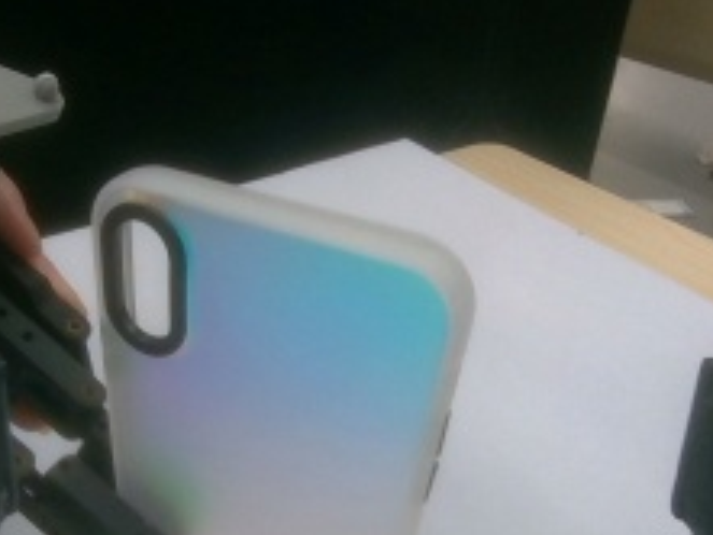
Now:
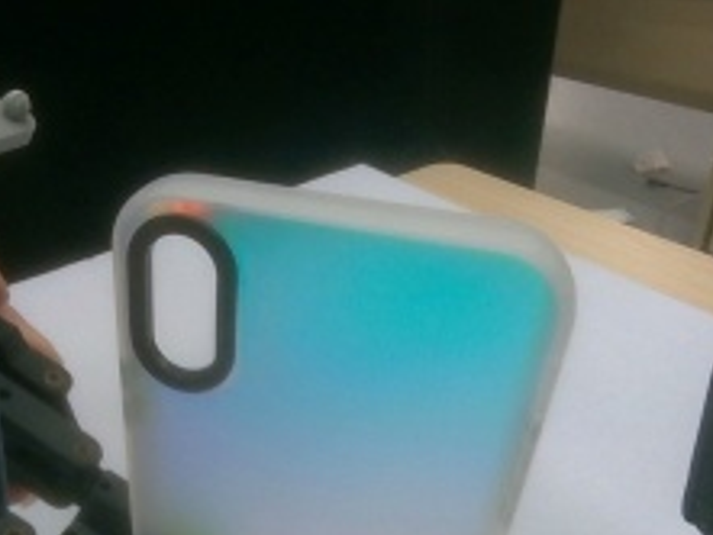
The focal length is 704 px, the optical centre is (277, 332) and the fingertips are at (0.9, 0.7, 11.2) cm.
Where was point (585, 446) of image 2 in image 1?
[588, 430]
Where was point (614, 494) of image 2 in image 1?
[612, 478]
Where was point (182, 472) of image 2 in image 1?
[153, 422]
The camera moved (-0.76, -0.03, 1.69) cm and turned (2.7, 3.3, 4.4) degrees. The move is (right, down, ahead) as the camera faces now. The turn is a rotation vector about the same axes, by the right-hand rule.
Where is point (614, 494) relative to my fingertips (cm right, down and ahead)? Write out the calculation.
In image 1: (612, 478)
Lens distortion: small
With the camera's turn undone = (612, 478) rotated by (-2.7, -3.3, -4.4) degrees = (578, 484)
Shift in x = 578 − 614 = -36 px
Pixels from centre = 578 − 277 = 301 px
Depth = (focal length × move right − pixels from centre × move ahead) / shift = (704 × (-0.76) − 301 × 1.69) / (-36) = (-535.04 − 508.69) / (-36) = -1043.73 / (-36) = 29.0 cm
Right of the camera ≈ 14.0 cm
Down from the camera ≈ 6.7 cm
Offset = (right, down, depth) − fingertips = (14.0, 6.7, 29.0) − (0.9, 0.7, 11.2) = (13.1, 6.0, 17.8) cm
Would closing now pinch that exact spot? no
